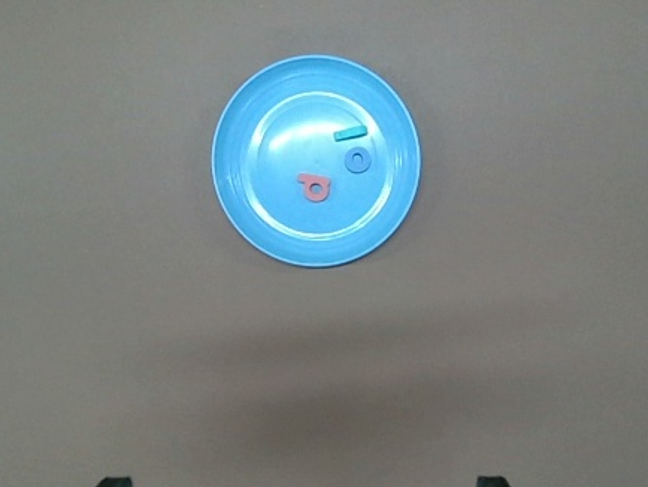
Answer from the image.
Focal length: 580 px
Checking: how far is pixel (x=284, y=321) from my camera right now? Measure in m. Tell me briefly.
The depth of pixel (x=284, y=321) is 0.591 m.
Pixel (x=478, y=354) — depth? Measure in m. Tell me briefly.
The camera is separated from pixel (x=478, y=354) by 0.588 m.
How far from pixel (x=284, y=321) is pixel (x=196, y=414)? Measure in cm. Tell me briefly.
Between pixel (x=196, y=414) and pixel (x=284, y=321), the distance is 13.7 cm.
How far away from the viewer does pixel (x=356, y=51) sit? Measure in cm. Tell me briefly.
The range from the camera to pixel (x=356, y=51) is 56.6 cm.
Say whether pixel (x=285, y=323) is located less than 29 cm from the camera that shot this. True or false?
False.
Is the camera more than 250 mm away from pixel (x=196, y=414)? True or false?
True.
